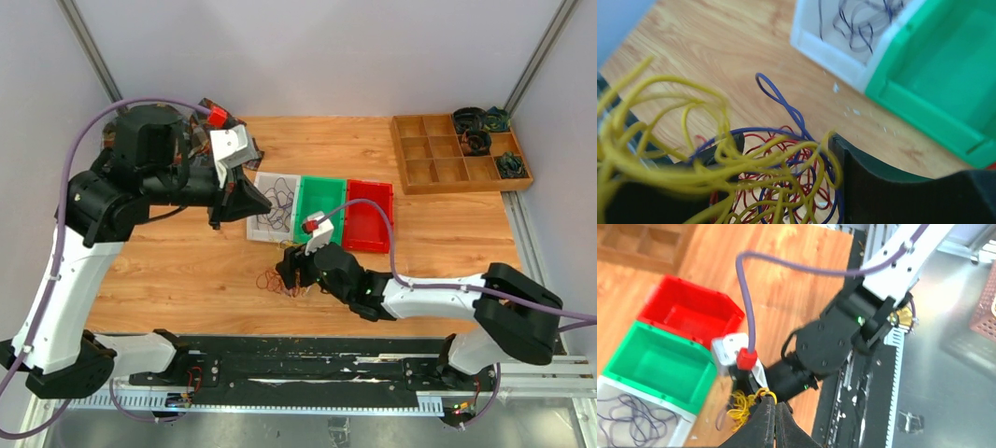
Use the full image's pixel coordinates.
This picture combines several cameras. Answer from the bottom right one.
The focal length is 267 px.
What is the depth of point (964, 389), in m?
0.598
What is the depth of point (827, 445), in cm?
54.1
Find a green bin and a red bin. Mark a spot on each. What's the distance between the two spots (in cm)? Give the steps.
Green bin: at (657, 367), depth ≈ 56.5 cm
Red bin: at (689, 314), depth ≈ 61.0 cm
Gap in the image plane ≈ 13.3 cm
Depth gap = 61.0 − 56.5 = 4.5 cm
Straight-line distance = √(gap in the image plane² + depth gap²) = √(13.3² + 4.5²) = 14.0 cm
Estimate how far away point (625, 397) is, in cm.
52.6
